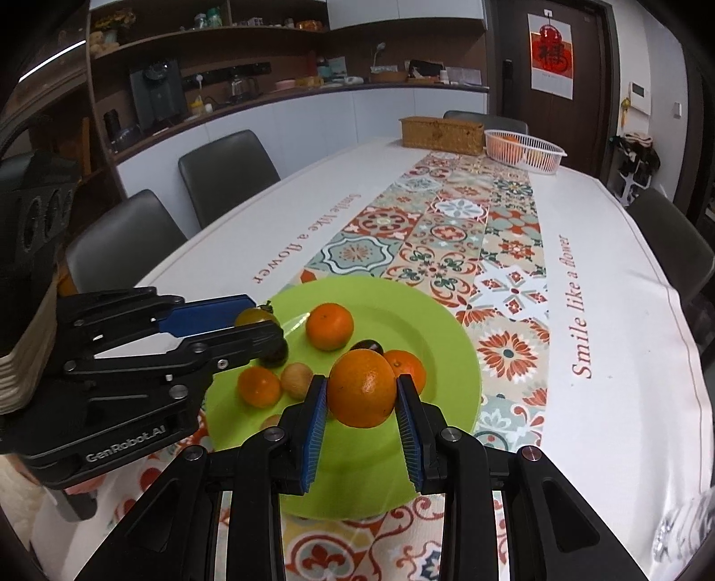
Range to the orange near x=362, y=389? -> 10.4 cm
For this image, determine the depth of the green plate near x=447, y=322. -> 22.6 cm
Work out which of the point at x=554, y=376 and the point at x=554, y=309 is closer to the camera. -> the point at x=554, y=376
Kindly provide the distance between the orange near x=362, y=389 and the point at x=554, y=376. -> 19.5 cm
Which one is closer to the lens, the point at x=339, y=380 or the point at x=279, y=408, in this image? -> the point at x=339, y=380
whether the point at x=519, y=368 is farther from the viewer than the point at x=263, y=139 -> no
